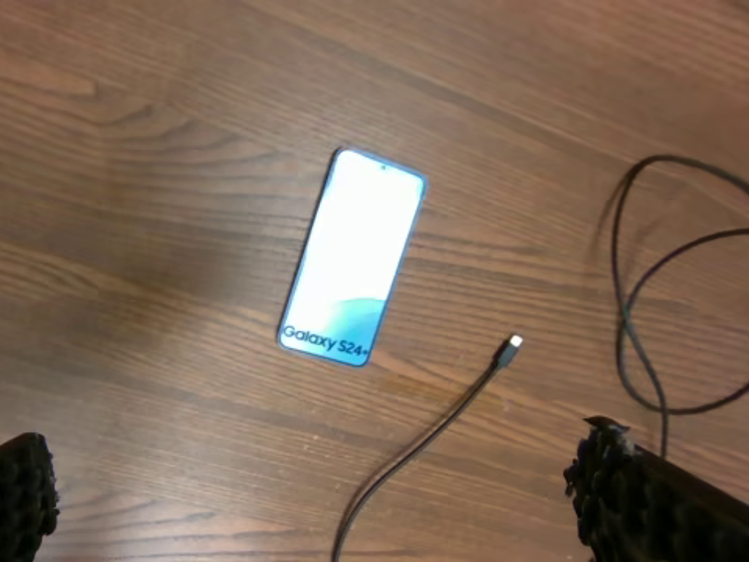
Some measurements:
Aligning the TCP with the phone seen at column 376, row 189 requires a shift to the right.
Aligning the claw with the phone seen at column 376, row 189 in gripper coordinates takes 2.3 inches right and 1.4 inches down.
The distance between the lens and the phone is 15.2 inches.
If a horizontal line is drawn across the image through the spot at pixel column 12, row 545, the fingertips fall above it.
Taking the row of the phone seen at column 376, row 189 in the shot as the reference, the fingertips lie below it.
